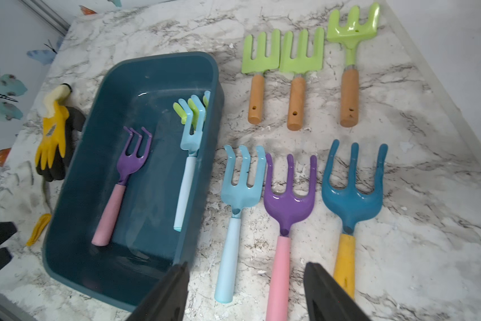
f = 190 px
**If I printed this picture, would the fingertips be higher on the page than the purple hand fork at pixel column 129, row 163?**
no

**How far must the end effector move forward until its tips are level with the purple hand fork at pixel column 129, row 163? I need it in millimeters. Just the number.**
263

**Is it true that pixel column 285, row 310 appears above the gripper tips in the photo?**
no

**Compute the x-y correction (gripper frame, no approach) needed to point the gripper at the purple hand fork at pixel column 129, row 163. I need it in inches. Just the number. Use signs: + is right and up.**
-8.5, -2.6

